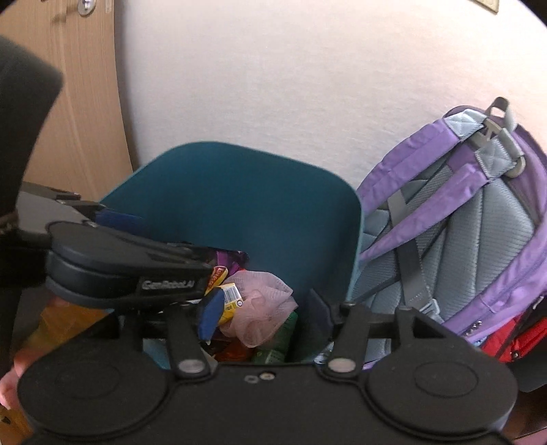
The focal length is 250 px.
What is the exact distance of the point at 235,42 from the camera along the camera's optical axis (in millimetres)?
375

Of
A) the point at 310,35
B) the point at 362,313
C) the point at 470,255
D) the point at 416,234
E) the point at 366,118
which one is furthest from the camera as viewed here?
the point at 366,118

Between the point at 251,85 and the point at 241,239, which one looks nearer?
the point at 241,239

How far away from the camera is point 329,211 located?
276 mm

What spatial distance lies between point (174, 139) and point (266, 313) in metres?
0.482

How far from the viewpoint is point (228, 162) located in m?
0.293

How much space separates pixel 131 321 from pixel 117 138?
1.975 ft

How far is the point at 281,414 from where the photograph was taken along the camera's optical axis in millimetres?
42

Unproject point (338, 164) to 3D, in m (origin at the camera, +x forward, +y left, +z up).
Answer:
(0.487, -0.134, 0.137)

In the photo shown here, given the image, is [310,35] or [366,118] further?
[366,118]

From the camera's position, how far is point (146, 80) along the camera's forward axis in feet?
1.537

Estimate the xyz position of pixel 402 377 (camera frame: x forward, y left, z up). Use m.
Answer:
(0.048, -0.031, -0.035)

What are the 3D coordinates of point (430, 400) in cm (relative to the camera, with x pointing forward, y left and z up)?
(3.8, -3.5, -3.7)

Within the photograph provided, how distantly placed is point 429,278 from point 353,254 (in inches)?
5.20

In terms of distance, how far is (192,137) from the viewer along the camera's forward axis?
1.812ft

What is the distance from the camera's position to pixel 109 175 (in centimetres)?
57.3

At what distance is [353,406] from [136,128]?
73.0 centimetres

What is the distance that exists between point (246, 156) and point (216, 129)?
29.3 centimetres

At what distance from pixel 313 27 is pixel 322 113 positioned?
16.6 cm

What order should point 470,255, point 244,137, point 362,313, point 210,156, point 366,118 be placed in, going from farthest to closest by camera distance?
point 244,137, point 366,118, point 210,156, point 470,255, point 362,313

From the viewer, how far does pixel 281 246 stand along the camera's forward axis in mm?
345

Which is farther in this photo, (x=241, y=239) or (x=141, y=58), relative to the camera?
(x=141, y=58)

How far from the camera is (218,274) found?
0.354m
